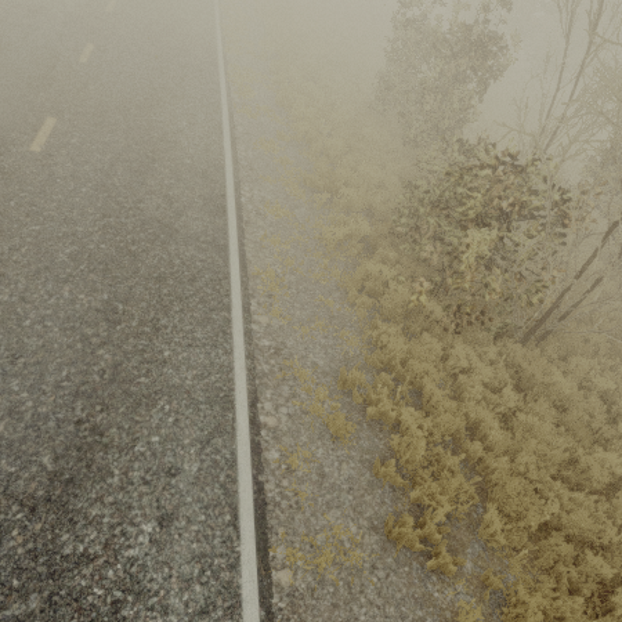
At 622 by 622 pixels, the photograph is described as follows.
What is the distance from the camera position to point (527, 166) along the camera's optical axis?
7.40m

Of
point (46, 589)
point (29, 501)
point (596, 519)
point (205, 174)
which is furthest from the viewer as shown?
point (205, 174)

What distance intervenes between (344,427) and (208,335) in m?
2.53

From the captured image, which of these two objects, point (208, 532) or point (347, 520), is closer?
point (208, 532)

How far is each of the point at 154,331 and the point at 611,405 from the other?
28.2 feet

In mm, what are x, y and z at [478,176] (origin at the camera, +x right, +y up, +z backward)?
(3062, 2436, -7799)

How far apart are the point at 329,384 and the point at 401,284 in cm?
282

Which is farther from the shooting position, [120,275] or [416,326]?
[416,326]

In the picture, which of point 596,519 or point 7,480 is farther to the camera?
point 596,519

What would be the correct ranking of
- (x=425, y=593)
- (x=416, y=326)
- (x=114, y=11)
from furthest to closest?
1. (x=114, y=11)
2. (x=416, y=326)
3. (x=425, y=593)

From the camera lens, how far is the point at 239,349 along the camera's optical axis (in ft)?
22.9

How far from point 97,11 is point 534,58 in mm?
25397

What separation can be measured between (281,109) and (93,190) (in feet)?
26.7

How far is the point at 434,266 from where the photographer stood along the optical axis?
980 cm

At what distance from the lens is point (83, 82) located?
11747 millimetres

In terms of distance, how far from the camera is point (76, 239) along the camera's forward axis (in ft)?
25.1

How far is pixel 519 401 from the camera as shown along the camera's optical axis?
798 cm

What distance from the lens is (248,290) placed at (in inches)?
320

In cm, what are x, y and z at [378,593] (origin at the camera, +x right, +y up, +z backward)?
(80, -331, -502)

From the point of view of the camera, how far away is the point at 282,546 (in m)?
5.15

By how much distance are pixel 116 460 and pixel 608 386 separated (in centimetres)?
897

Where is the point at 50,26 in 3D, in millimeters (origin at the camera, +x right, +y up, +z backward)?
(-7313, 8066, -13700)

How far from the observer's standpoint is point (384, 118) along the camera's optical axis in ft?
53.9
